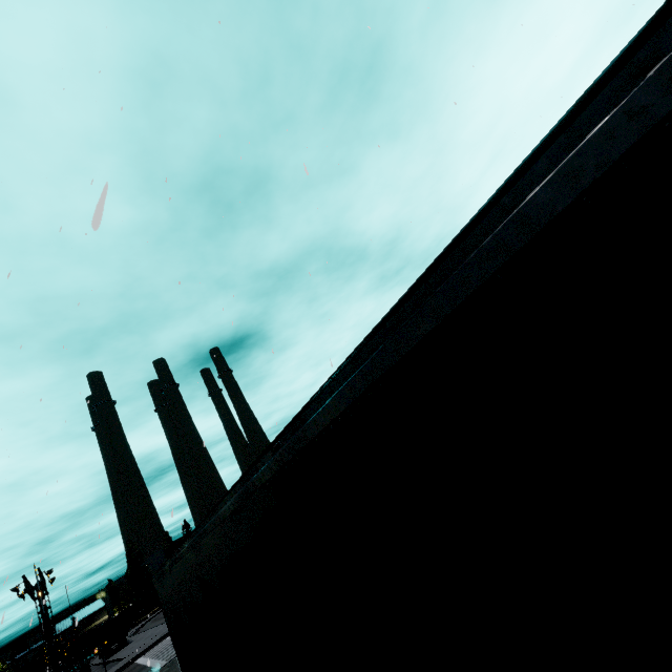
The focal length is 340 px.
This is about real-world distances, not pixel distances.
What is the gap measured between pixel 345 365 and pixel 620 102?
5.34 feet

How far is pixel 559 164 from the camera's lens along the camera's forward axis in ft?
3.79

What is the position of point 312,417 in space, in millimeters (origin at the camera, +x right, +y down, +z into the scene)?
(-170, 587, 2424)

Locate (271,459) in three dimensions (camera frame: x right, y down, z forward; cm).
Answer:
(-58, 110, 300)

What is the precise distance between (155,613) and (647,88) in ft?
329

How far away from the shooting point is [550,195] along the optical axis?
1147mm

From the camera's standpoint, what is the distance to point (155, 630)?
121ft

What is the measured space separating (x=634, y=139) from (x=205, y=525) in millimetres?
6018

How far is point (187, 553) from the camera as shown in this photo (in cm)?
605

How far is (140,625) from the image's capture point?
66500 mm

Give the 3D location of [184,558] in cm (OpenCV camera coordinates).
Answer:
(-285, 417, 631)

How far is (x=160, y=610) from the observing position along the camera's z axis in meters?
73.1

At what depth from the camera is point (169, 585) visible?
7.99 metres

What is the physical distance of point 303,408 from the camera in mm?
2498

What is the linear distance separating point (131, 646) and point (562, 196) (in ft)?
181

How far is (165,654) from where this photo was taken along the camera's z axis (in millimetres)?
21578
